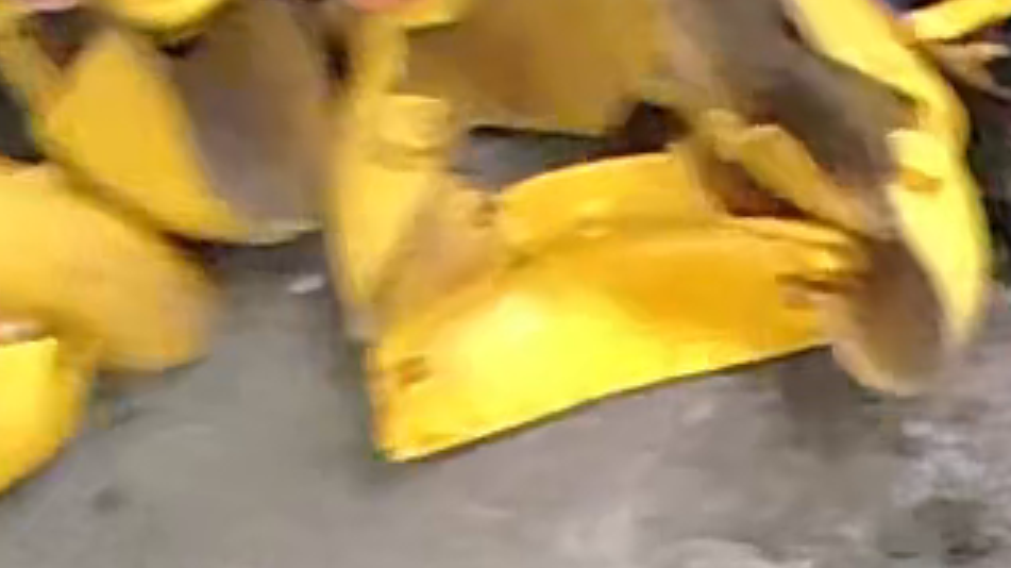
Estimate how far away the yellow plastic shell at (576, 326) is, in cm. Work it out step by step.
Edge pixels: (366, 384), (844, 251)
True size ~ 31.7 cm
Apparent size = sqrt((844 - 366)**2 + (384 - 251)**2) = 496 px
Focal length ~ 1790 px
Depth = focal length * true size / apparent size = 1790 * 31.7 / 496 = 114.4 cm
